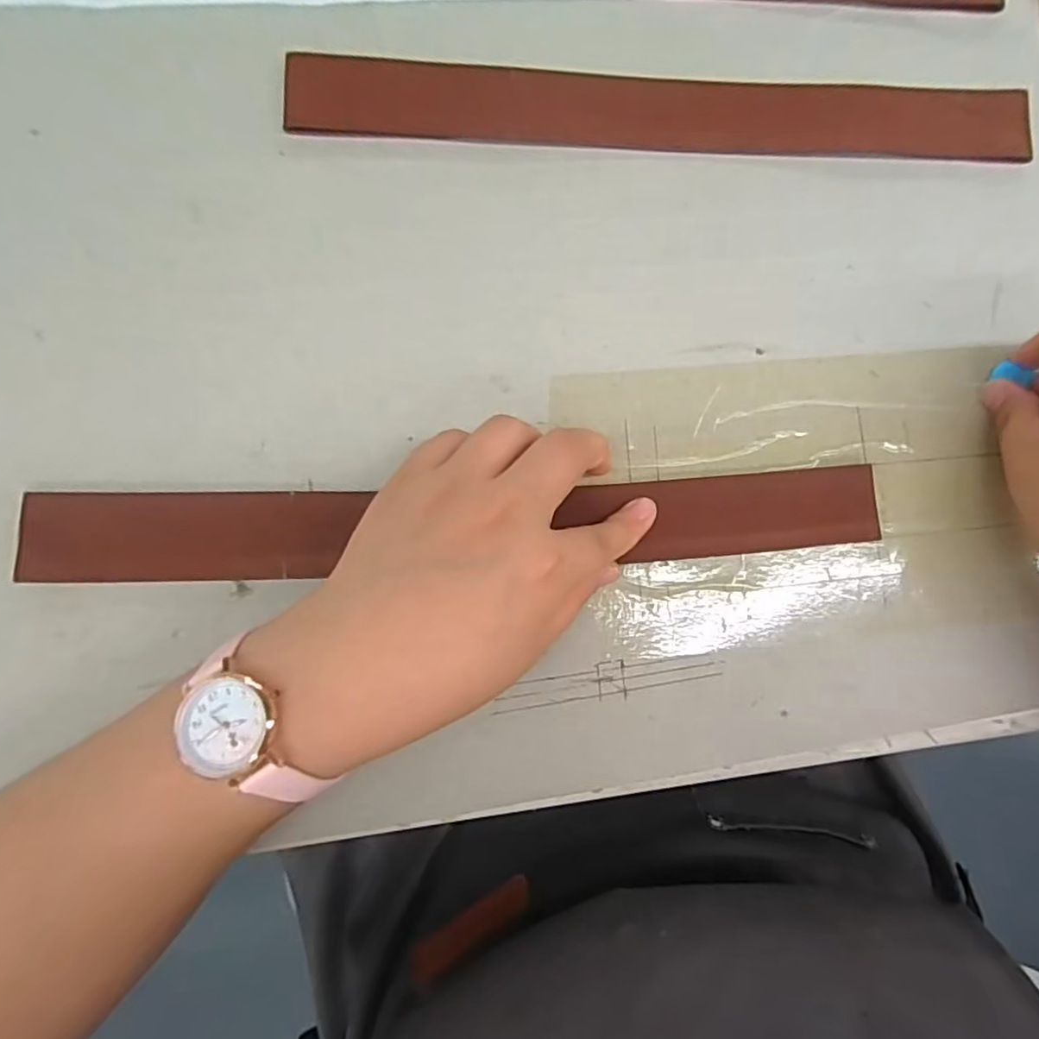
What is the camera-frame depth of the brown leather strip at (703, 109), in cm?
30.1
